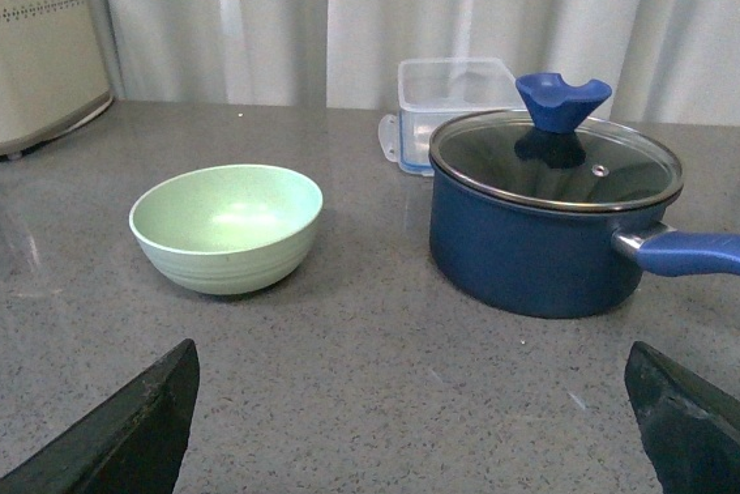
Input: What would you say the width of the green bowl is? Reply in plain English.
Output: I'd put it at 12.0 centimetres.
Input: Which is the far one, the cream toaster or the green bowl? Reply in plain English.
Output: Looks like the cream toaster.
